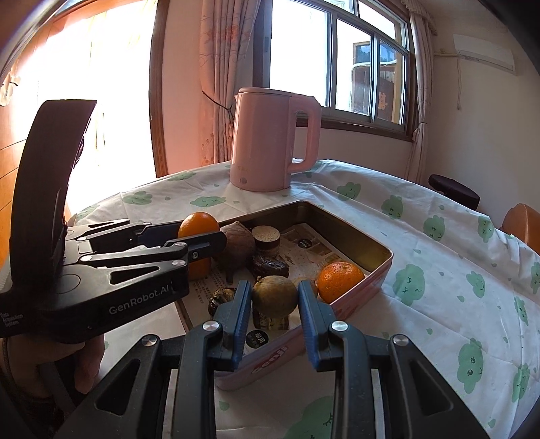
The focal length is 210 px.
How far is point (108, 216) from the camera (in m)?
0.290
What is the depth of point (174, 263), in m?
0.097
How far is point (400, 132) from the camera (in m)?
1.634
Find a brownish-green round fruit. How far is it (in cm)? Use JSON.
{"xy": [274, 296], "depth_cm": 10.9}
